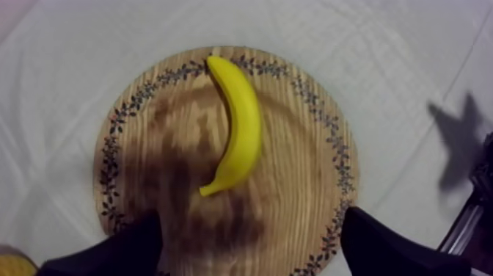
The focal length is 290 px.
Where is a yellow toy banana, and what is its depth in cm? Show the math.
Location: (238, 128)
Endpoints: (229, 188), (236, 66)
Size in the image = sqrt((236 - 229)^2 + (188 - 66)^2) = 122 px
Actual size ≈ 13.9 cm
Distance from the camera = focal length * actual size / size in the image = 290 * 13.9 / 122 = 33.0 cm
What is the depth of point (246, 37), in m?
0.344
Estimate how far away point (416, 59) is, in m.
0.357
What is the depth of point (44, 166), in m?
0.320
